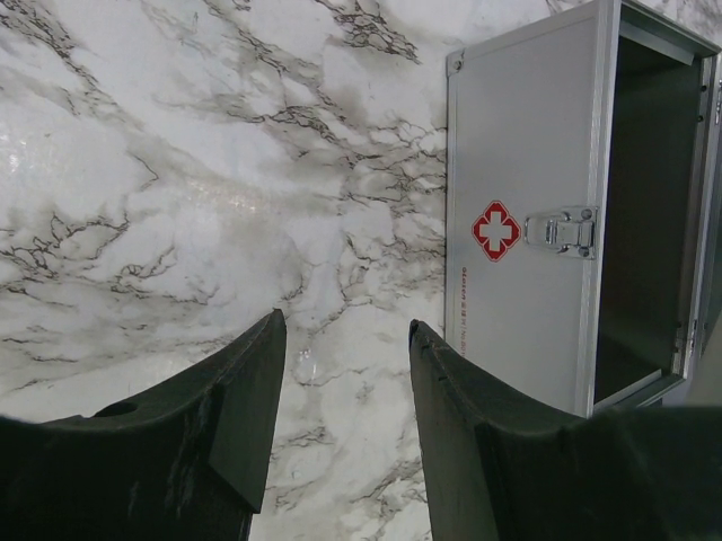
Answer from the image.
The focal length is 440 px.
Estimate the distance between the camera and the spot at pixel [150, 294].
Answer: About 22.3 cm from the camera.
Along the viewing direction, how far away is the spot at pixel [9, 330]?
Answer: It's roughly 19.1 cm from the lens.
Could you check if the spot at pixel [536, 346] is closer to the camera than 12 cm? (Y/N)
Answer: N
Tell me how far it is between the spot at pixel [662, 230] and the spot at pixel [641, 353].
Answer: I get 9.8 cm.
Find out if the spot at pixel [662, 230] is farther than 15 cm from the camera
(Y/N)
Answer: Y
The spot at pixel [641, 353]: more than 17 cm from the lens or not? (Y/N)
Answer: Y
Checking: how far is the spot at pixel [524, 306] from my camera right now?
Answer: 28.9 cm, roughly.
